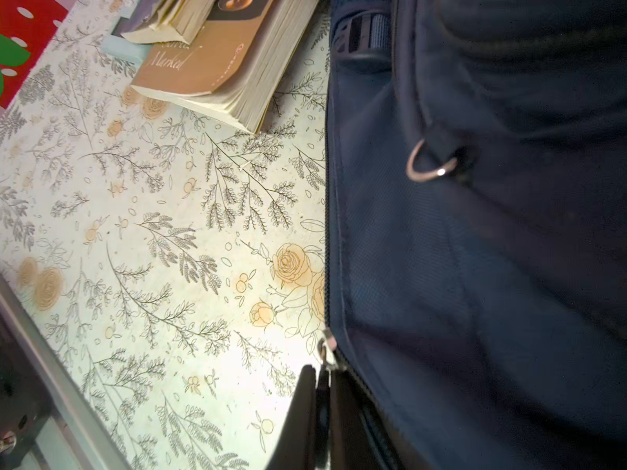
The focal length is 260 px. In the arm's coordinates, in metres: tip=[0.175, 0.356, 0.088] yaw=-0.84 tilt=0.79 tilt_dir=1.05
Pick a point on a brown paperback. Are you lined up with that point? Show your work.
Brown paperback: at (213, 61)
Going straight down, the gripper lands at: (320, 379)
Error right in the image ≈ -0.089 m
Error up in the image ≈ 0.183 m
Image right, in the arm's axes = (cos(yaw), sin(yaw)) = (cos(-0.84), sin(-0.84)) = (0.667, -0.745)
Image up, in the arm's axes = (-sin(yaw), cos(yaw)) = (0.745, 0.667)
Move = error right × image right + error up × image up = -0.089 × (0.667, -0.745) + 0.183 × (0.745, 0.667) = (0.077, 0.188) m
New position = tip + move = (0.175, 0.356) + (0.077, 0.188) = (0.252, 0.544) m
Length of the move = √(0.077² + 0.188²) = 0.203 m
Lined up (within 0.02 m)? 0.203 ≥ 0.02, so no
